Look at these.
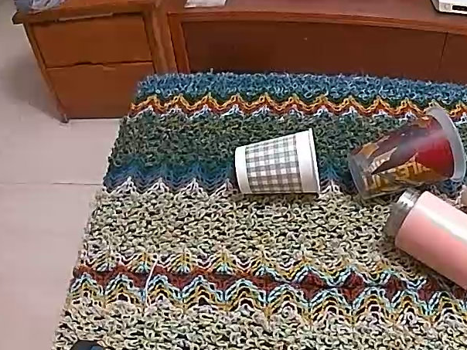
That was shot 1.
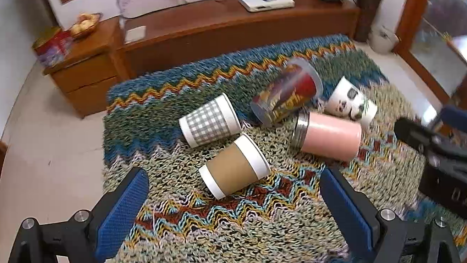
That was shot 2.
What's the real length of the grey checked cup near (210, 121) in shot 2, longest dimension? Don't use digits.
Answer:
nine centimetres
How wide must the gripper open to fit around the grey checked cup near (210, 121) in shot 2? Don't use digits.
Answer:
six centimetres
